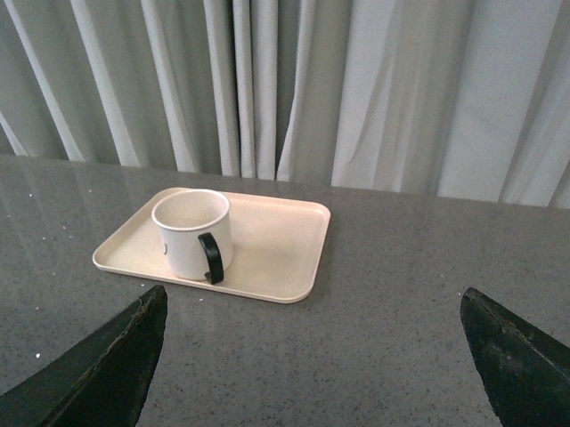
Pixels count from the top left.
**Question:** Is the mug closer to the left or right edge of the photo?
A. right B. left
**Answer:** B

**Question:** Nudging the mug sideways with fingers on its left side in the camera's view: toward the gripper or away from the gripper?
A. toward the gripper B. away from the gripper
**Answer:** A

